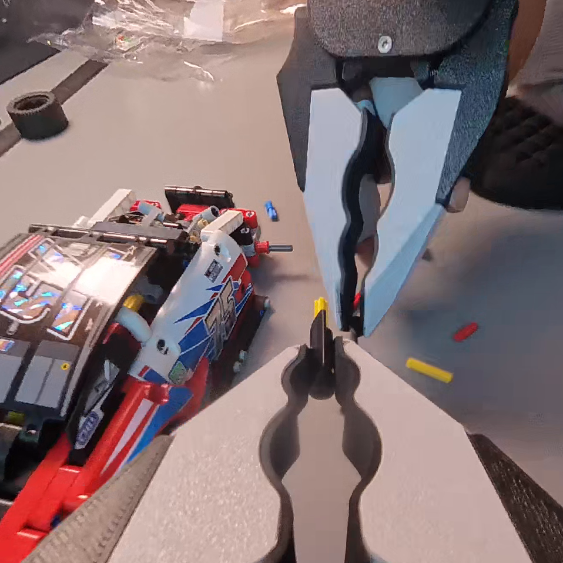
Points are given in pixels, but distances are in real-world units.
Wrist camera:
The vector from point column 512, row 543 to point column 233, row 150 has a length of 0.394 metres.
The depth gap between point column 308, row 357 and the farther point column 163, row 89 is 0.396 metres.
Point column 188, row 322 sits 0.221 metres from the camera.
